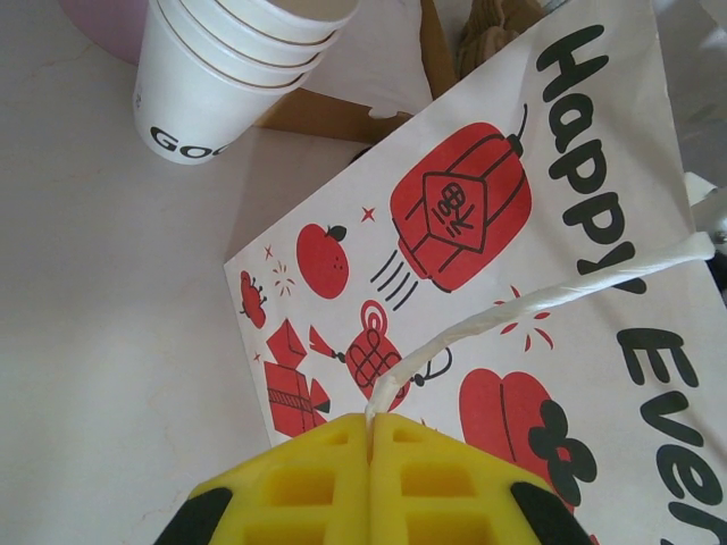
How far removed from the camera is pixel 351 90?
38.0 centimetres

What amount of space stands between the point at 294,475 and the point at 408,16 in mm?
481

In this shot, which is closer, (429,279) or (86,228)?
(429,279)

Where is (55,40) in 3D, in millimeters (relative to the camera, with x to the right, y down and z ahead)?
(-191, -143, 274)

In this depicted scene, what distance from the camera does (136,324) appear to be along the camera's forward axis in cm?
25.8

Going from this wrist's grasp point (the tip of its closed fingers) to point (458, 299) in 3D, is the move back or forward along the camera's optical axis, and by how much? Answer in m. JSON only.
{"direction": "forward", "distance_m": 0.078}

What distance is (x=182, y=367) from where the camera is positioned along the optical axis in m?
0.267

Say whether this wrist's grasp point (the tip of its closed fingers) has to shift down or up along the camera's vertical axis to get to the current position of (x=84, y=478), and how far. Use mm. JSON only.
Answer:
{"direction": "down", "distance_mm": 70}

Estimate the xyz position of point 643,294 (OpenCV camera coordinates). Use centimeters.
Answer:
(8.3, 0.7, 13.1)

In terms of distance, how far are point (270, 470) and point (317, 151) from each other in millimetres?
337

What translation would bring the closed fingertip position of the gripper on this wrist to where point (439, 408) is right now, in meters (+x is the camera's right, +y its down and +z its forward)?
(0.027, 0.018, 0.079)

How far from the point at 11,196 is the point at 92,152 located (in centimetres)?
5.1

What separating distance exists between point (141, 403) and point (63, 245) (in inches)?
3.87

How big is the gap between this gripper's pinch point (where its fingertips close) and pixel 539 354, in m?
0.080

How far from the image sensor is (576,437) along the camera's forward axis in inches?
5.57

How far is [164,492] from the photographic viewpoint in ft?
0.798

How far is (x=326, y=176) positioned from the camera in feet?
1.235

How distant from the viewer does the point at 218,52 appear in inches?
7.79

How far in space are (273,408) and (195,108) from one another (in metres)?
0.178

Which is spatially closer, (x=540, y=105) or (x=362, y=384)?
(x=540, y=105)

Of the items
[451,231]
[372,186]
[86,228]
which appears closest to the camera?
[451,231]

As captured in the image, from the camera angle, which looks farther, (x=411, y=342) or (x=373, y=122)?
(x=373, y=122)

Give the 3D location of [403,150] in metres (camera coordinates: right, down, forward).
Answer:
(0.017, -0.052, 0.190)

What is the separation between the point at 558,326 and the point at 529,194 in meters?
0.046

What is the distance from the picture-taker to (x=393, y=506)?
0.192ft

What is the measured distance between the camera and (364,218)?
0.204m

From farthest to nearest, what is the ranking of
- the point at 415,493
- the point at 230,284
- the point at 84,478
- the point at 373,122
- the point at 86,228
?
the point at 373,122 → the point at 230,284 → the point at 86,228 → the point at 84,478 → the point at 415,493
